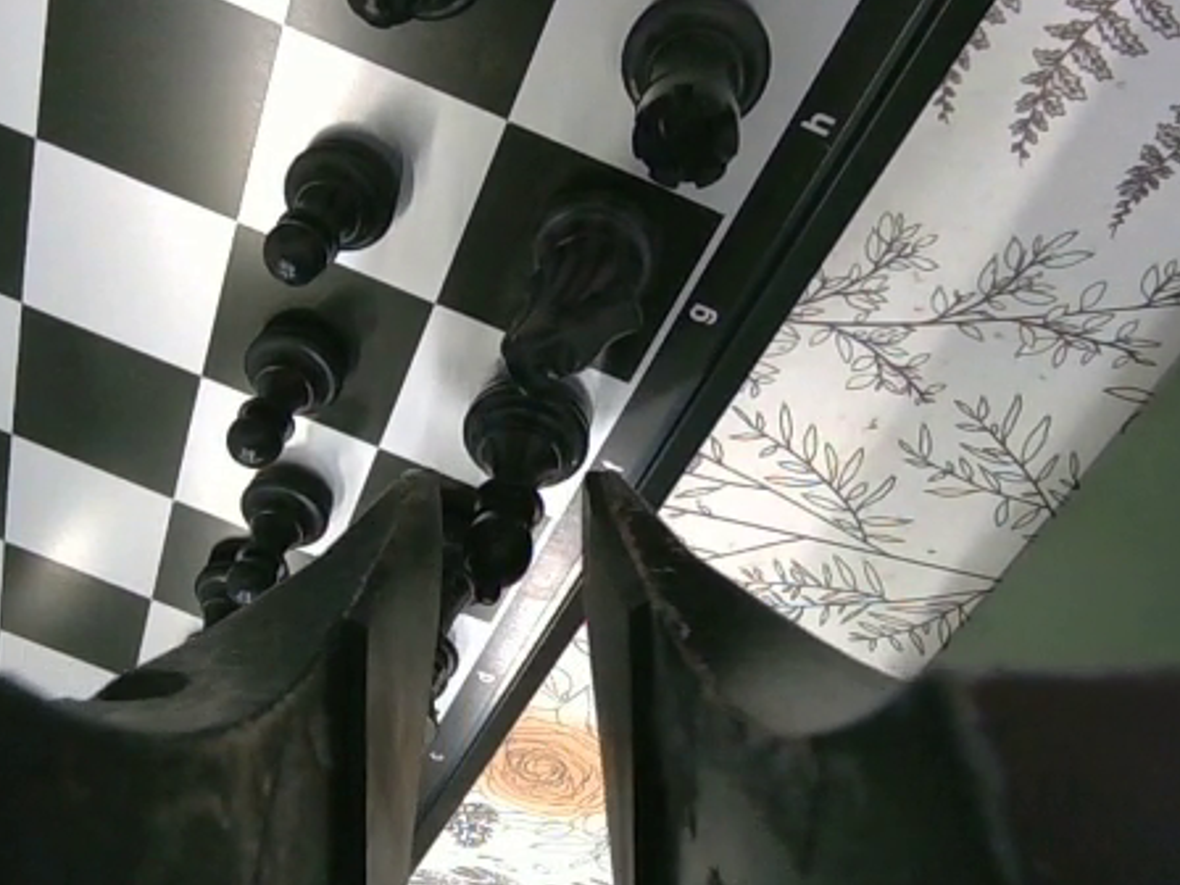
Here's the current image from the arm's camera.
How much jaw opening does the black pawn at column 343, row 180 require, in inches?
~0.6 in
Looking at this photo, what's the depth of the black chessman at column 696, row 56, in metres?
~0.117 m
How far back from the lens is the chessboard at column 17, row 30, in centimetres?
~14.0 cm
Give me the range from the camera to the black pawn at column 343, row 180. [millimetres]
~138 mm
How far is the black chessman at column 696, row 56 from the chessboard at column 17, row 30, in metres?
~0.092 m
